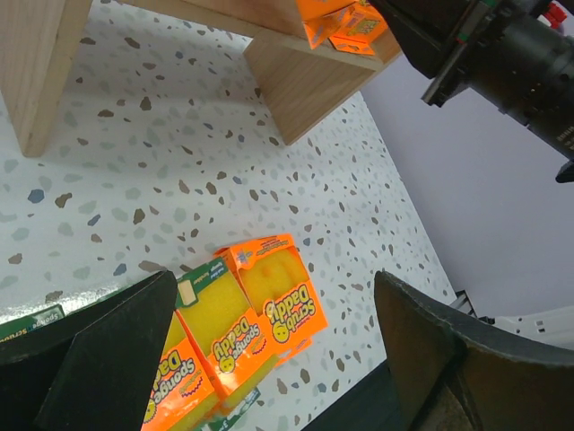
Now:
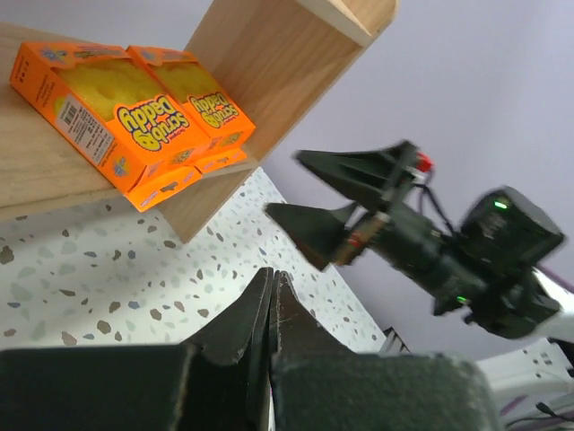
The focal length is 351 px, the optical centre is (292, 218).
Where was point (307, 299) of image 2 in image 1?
[387, 234]
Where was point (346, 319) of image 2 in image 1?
[421, 266]
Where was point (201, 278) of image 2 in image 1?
[296, 180]
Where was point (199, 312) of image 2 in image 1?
[290, 207]
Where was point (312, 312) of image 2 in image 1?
[391, 245]
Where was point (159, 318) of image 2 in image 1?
[256, 199]
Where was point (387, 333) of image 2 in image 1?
[459, 294]
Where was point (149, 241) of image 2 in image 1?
[257, 132]
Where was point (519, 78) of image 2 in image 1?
out of view
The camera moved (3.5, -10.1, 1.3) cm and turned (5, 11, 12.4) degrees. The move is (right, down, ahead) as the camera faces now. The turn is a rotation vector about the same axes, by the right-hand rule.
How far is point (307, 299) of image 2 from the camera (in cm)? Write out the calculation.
In image 1: (387, 234)
Lens distortion: small
Without the rotation = (387, 234) rotated by (-5, -11, -12.4) degrees = (323, 251)
Parallax in y = 251 - 299 = -48 px
Pixels from centre = 251 - 218 = 33 px
Depth = (focal length * move down - pixels from centre * move ahead) / parallax = (351 * (-10.1) - 33 * 1.3) / (-48) = (-3545.1 - 42.9) / (-48) = -3588 / (-48) = 74.8 cm
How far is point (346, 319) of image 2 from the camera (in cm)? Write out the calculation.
In image 1: (421, 266)
Lens distortion: small
Without the rotation = (421, 266) rotated by (-5, -11, -12.4) degrees = (360, 273)
Parallax in y = 273 - 319 = -46 px
Pixels from centre = 273 - 218 = 55 px
Depth = (focal length * move down - pixels from centre * move ahead) / parallax = (351 * (-10.1) - 55 * 1.3) / (-46) = (-3545.1 - 71.5) / (-46) = -3616.6 / (-46) = 78.6 cm
